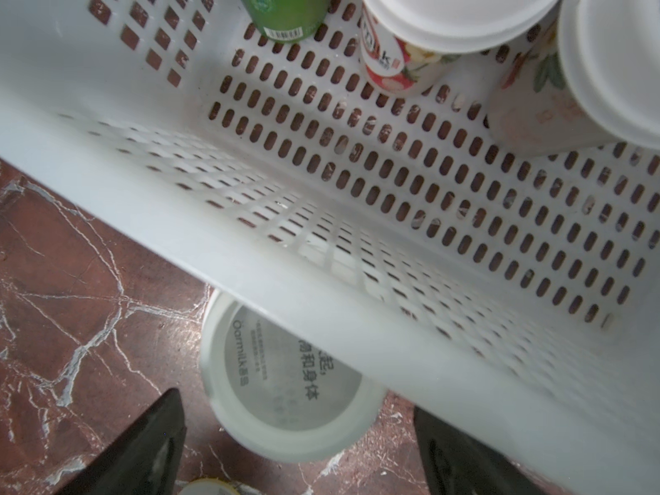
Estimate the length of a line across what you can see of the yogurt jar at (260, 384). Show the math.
Physical span ~ 6.1 cm
Edges: (200, 349), (355, 441)
Span in pixels = sqrt((355 - 200)**2 + (441 - 349)**2) = 180 px
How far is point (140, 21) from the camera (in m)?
0.127
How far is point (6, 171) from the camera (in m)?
0.185
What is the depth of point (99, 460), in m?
0.066
